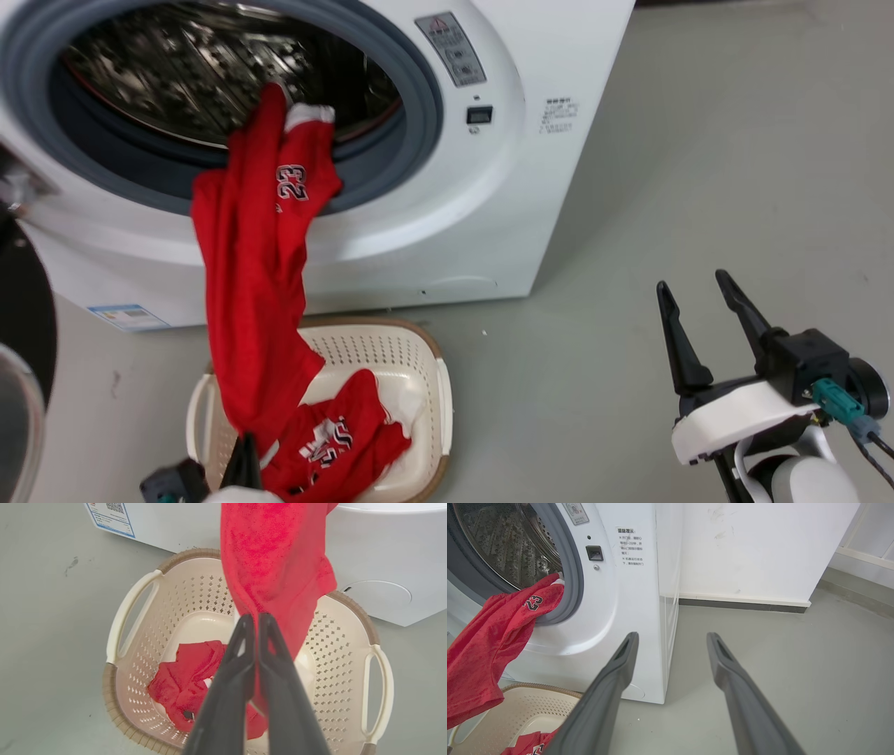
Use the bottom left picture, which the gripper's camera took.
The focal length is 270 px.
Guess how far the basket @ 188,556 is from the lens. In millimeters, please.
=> Around 345mm.
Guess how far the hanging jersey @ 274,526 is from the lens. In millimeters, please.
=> Around 127mm.
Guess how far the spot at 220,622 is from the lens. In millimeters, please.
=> Around 469mm.
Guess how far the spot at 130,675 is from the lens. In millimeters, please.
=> Around 326mm.
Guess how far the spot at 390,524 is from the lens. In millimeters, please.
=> Around 274mm.
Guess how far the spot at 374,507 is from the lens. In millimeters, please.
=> Around 268mm.
